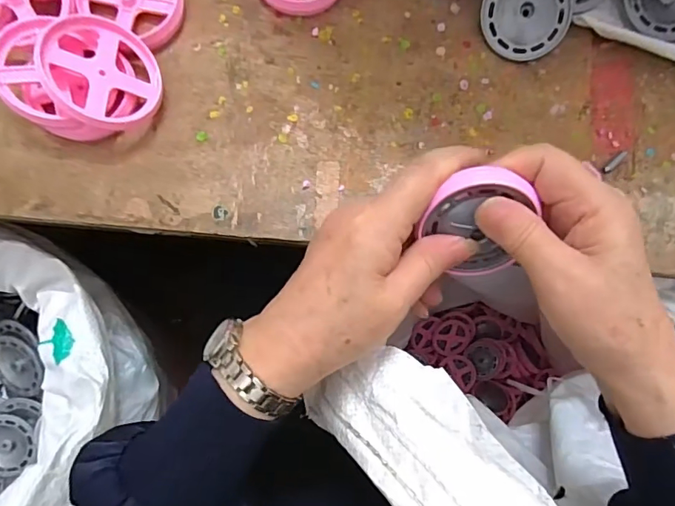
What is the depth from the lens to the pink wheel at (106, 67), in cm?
29.0
